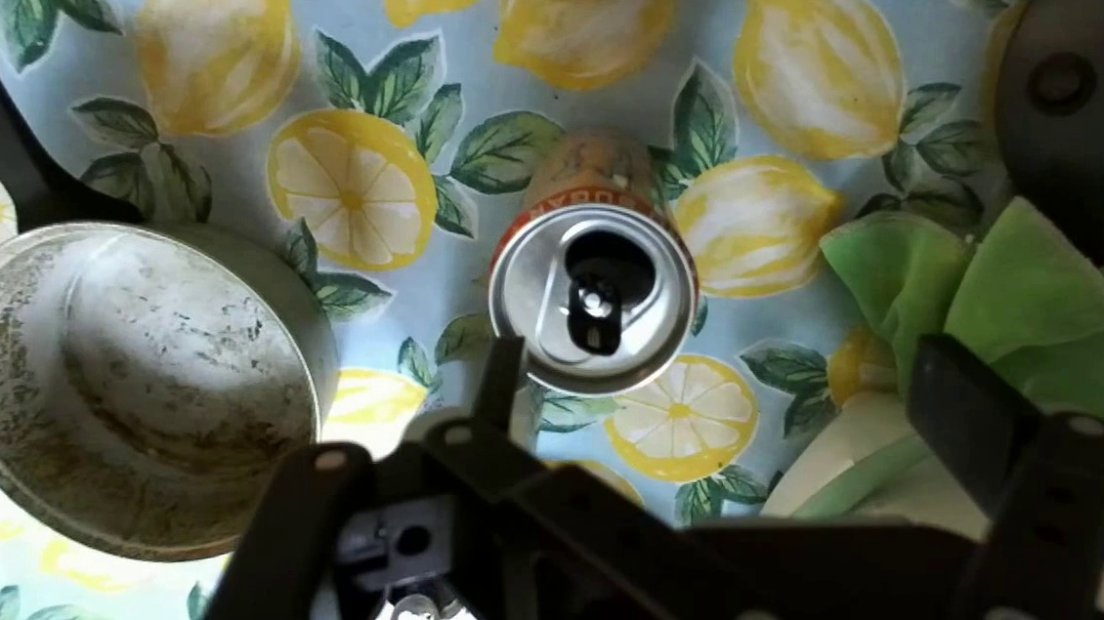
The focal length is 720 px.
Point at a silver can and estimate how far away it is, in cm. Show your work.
Position in the image: (595, 274)
Opposite edges: (488, 306), (676, 232)
Size in pixels = sqrt((676 - 488)^2 + (306 - 232)^2) = 202 px
Actual size ≈ 5.3 cm
Depth = focal length * actual size / size in pixels = 720 * 5.3 / 202 = 18.9 cm
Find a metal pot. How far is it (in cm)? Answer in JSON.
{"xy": [148, 350], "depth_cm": 36.0}
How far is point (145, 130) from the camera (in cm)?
32.9
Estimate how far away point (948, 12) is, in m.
0.30
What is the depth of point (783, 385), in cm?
36.3
